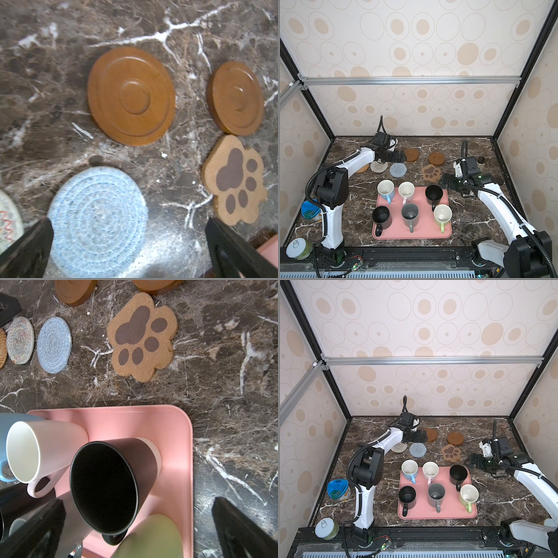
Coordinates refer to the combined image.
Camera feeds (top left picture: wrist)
| camera range to the grey-blue coaster seen at <99, 220> | 16 cm |
| the grey-blue coaster seen at <99, 220> horizontal side vs hand | left |
